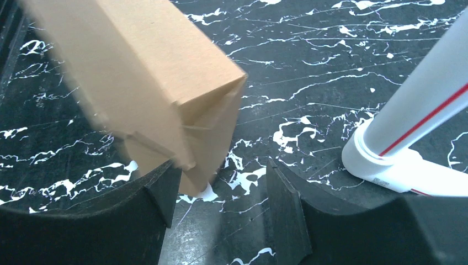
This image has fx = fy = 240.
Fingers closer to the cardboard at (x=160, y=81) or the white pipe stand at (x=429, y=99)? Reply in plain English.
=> closer: the cardboard
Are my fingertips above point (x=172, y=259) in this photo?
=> yes
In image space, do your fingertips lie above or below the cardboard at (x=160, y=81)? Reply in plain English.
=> In the photo, the fingertips are below the cardboard at (x=160, y=81).
